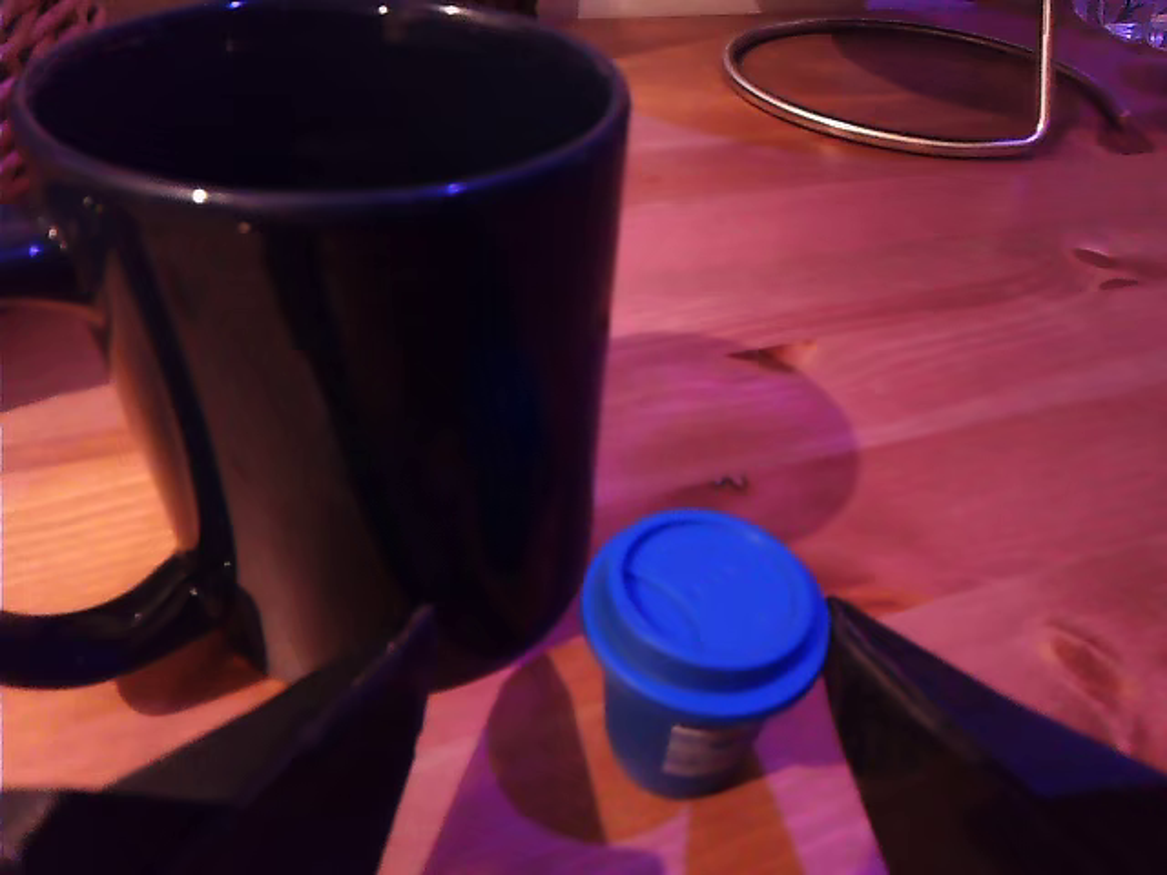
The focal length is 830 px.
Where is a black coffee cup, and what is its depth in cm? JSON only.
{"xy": [325, 214], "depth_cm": 8.9}
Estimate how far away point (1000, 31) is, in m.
0.512
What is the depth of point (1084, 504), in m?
0.202
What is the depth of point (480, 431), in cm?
11.8
